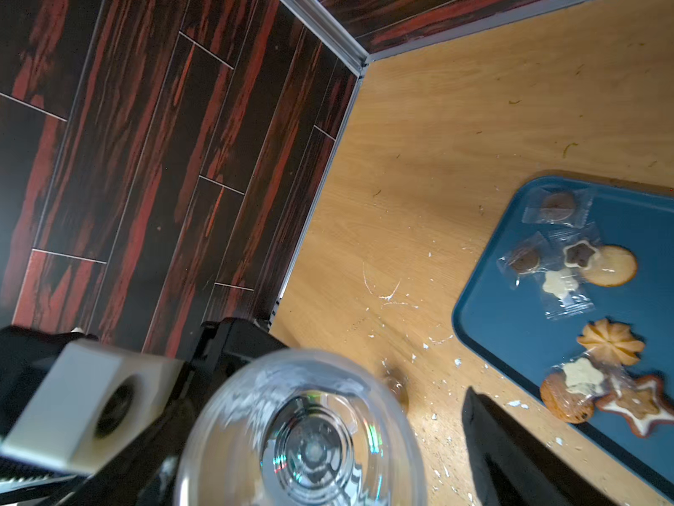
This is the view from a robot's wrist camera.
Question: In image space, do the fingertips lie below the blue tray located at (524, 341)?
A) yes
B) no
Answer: A

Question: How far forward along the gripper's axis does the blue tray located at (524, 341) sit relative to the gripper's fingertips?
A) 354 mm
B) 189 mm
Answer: B

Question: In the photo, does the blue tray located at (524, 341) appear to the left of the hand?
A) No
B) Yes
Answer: A

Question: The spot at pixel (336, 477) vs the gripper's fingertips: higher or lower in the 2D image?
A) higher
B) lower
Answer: B

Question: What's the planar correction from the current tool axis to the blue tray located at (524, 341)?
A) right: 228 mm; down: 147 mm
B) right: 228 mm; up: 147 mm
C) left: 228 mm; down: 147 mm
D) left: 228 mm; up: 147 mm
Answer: A

